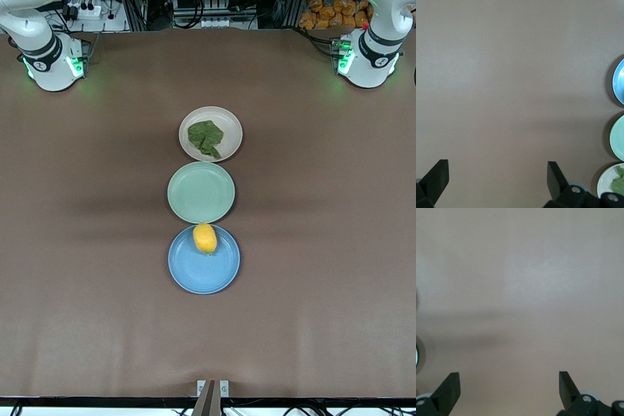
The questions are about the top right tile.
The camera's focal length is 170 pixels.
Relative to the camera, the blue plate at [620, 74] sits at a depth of 23.3 inches.
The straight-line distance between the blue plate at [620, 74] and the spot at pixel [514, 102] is 14.7 inches.
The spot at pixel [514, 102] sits 23.4 inches from the camera.
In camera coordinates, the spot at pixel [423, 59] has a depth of 21.8 inches.
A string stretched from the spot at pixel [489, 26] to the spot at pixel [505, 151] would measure 17.4 inches.
